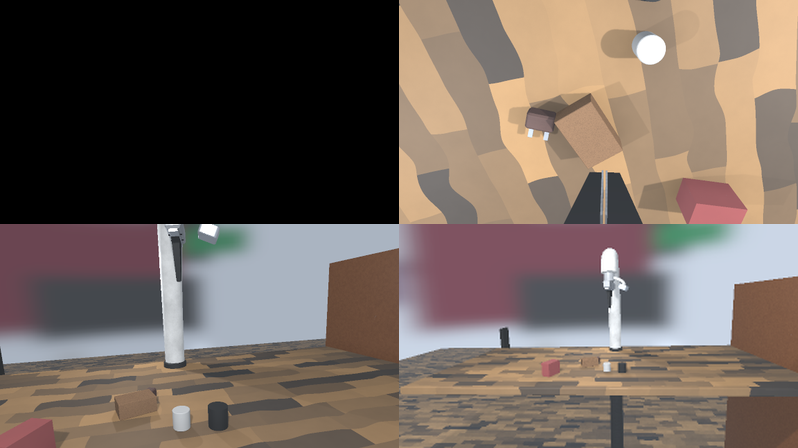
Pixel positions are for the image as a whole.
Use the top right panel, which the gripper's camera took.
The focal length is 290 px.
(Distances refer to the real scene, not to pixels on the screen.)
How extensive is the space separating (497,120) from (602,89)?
0.156 m

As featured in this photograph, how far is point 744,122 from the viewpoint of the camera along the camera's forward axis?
0.423 metres

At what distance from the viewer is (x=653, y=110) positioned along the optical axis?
41.0cm

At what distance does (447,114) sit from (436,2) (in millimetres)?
148

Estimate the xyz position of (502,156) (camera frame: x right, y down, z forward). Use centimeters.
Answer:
(-14.5, 6.6, 42.9)

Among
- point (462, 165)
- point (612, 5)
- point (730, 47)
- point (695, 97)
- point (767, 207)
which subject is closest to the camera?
point (612, 5)

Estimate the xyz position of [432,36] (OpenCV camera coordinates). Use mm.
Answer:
(-209, -96, 360)

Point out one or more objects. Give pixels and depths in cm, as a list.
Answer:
- cylinder [648,47]: 33.7 cm
- charger [539,121]: 38.2 cm
- box [588,131]: 37.8 cm
- block [709,202]: 40.6 cm

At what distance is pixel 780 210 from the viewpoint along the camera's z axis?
0.490 metres

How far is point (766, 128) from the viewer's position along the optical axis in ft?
1.403

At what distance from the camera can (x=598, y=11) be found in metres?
0.356

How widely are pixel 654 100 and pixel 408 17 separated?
1.090 feet

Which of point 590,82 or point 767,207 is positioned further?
point 767,207

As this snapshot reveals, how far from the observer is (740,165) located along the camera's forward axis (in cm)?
45.2

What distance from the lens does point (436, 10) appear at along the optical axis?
348 millimetres

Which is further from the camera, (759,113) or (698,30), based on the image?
(759,113)

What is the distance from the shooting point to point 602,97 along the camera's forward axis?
1.309 ft

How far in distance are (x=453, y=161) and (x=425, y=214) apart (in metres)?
0.119
